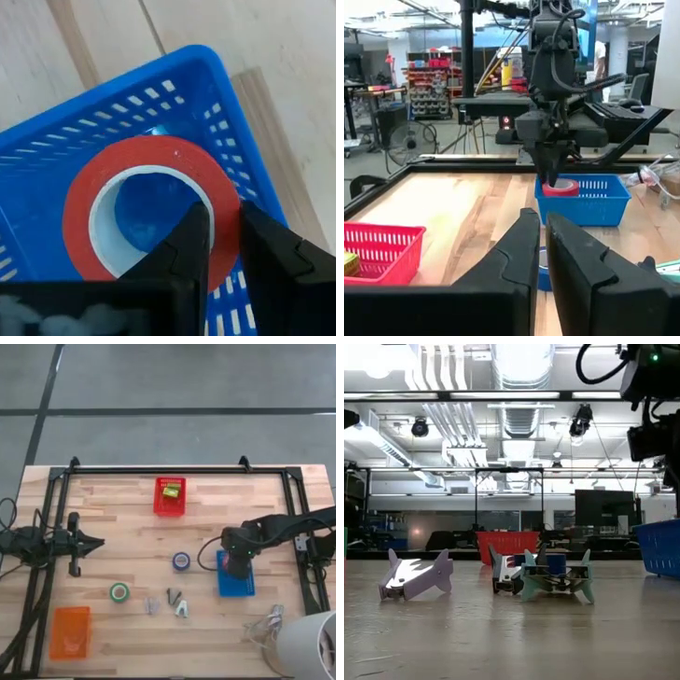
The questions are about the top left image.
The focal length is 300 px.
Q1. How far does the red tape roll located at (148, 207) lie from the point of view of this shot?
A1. 16.7 cm

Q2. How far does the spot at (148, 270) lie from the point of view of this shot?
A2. 6.2 cm

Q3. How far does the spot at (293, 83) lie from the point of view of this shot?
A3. 14.9 cm

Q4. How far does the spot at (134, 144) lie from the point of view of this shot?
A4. 11.2 cm

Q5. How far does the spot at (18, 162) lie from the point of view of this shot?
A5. 14.1 cm

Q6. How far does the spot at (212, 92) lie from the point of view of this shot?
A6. 10.5 cm

